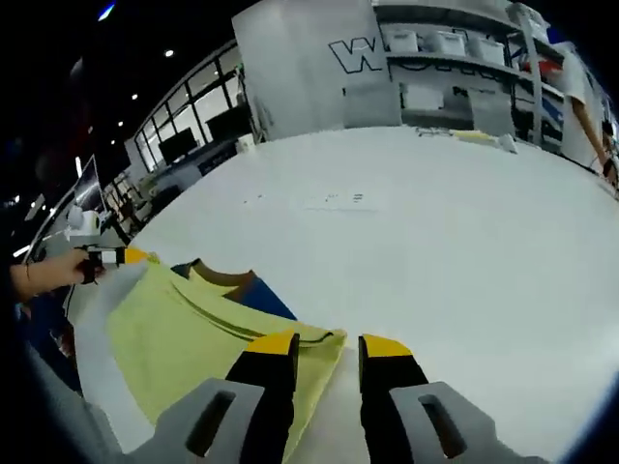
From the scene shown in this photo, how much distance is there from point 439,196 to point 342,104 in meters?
2.372

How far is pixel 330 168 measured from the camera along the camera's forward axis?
440 mm

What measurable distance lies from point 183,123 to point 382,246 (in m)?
5.042

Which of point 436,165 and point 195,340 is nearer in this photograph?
point 195,340

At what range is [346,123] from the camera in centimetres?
143.6

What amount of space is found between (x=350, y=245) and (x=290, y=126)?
96.28 inches

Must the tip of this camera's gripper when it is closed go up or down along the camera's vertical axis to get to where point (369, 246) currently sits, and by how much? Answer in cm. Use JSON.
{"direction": "up", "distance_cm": 4.9}

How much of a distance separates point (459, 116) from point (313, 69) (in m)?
1.711

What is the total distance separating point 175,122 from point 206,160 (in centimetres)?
308.9

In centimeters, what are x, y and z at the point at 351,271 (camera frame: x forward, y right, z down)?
(21.2, 3.3, 3.1)

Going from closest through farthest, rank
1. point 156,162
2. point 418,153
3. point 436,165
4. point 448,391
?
point 448,391, point 436,165, point 418,153, point 156,162

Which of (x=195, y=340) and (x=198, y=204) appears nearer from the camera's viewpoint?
(x=195, y=340)

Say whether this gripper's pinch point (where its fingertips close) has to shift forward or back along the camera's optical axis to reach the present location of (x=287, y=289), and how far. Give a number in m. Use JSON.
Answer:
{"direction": "forward", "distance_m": 0.083}

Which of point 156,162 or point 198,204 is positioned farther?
point 156,162

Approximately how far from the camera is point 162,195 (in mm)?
2065

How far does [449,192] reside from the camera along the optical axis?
0.278m

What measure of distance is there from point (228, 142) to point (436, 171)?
7.827ft

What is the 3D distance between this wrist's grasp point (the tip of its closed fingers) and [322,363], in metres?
0.041

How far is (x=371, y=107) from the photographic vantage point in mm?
1279

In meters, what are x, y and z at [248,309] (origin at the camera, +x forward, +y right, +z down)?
(0.185, -0.071, 0.068)

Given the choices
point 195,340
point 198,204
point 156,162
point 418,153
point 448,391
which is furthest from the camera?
point 156,162

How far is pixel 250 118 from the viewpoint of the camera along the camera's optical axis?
204.1 centimetres

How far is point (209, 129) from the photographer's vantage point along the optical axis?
118.80 inches

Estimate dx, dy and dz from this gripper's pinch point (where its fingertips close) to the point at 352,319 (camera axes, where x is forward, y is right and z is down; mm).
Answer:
(42, 17, 14)

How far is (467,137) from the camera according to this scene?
19.01 inches

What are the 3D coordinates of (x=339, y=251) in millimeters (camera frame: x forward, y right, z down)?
(236, 23, 12)

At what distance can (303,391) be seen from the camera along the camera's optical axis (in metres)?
0.120
